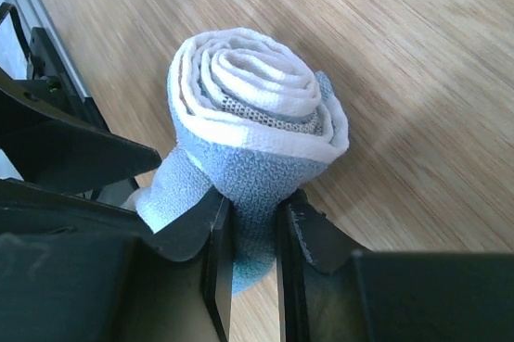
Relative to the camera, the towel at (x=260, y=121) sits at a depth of 11.1 centimeters.
